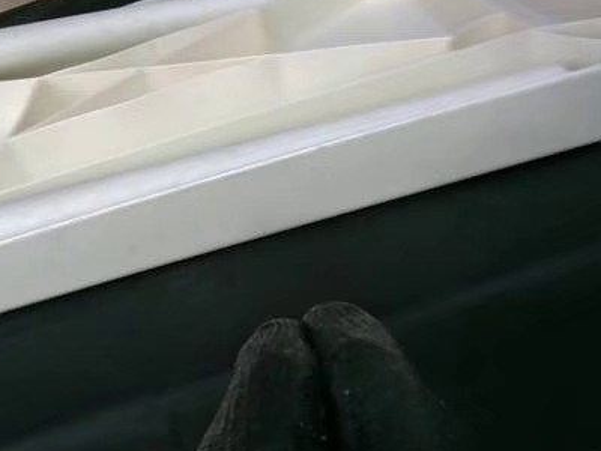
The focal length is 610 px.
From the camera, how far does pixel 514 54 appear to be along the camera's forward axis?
0.257 meters

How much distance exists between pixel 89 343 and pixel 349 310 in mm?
167

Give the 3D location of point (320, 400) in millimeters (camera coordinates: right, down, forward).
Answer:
(2, 21, 72)

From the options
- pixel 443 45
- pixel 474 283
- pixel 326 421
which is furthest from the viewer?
pixel 443 45

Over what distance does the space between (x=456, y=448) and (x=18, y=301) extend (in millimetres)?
226

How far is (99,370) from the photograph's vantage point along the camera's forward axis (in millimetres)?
218

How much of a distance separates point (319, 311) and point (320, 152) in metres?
0.142

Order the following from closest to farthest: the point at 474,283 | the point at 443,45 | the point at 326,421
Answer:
the point at 326,421 < the point at 474,283 < the point at 443,45

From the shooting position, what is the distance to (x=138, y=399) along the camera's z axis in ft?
0.670

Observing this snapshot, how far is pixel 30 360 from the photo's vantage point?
9.18 inches

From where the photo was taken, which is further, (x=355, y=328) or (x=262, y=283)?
(x=262, y=283)

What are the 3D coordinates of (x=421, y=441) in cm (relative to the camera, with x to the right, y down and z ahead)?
(1.3, 2.2, 6.3)

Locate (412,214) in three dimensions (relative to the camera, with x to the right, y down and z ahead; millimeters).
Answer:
(43, -4, 239)

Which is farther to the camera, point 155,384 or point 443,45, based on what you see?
point 443,45

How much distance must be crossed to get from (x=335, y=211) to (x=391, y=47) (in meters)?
0.105

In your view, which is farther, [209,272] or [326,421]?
[209,272]

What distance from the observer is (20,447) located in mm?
203

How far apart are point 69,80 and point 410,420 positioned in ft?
1.290

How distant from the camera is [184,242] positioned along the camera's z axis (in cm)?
23.9

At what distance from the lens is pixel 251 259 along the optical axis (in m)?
0.241

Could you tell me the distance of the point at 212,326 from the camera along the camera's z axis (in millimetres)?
218

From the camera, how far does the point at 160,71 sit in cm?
36.6

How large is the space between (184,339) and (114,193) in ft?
0.220
